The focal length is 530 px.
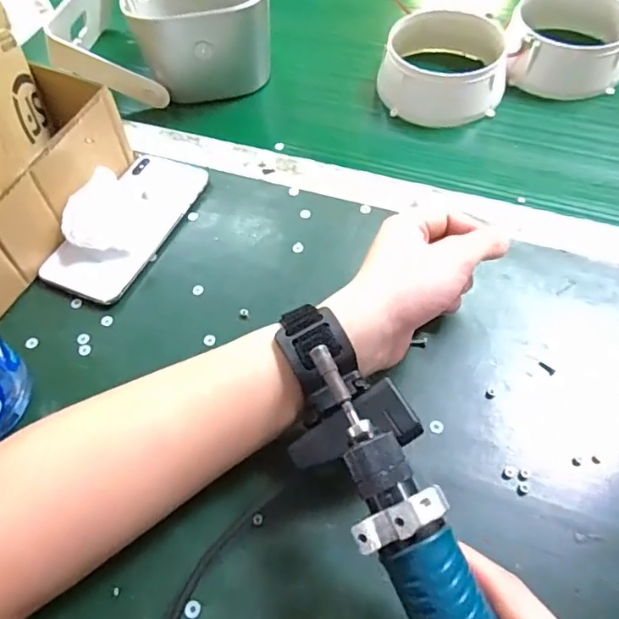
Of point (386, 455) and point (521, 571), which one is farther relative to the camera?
point (521, 571)

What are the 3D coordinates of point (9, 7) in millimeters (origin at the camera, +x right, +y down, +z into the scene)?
(-352, -355, 604)

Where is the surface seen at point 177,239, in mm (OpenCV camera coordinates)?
(-112, -60, 448)

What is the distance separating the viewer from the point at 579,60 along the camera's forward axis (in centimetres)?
50.8

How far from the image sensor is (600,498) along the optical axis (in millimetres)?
328

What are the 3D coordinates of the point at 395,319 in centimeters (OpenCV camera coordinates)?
(4.9, 0.6, 30.8)

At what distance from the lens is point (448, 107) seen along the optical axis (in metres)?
0.515

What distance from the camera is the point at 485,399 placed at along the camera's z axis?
1.186 feet

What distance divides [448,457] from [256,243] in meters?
0.223

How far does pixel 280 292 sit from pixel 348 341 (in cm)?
13.8

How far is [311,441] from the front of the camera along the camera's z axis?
0.295m

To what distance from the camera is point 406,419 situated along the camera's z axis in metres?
0.290

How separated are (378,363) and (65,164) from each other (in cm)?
29.1

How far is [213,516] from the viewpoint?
1.063 feet

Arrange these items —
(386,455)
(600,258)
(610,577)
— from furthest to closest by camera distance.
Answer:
(600,258) > (610,577) > (386,455)

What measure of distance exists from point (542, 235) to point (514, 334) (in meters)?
0.105

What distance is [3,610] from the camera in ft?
0.803

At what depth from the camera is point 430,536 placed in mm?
232

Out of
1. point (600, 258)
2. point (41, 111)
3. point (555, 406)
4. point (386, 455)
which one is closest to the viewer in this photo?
point (386, 455)

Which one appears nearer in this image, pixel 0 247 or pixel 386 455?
pixel 386 455

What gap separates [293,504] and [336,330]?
11.3 centimetres

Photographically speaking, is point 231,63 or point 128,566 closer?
point 128,566

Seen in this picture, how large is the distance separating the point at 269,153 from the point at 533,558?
0.386 metres
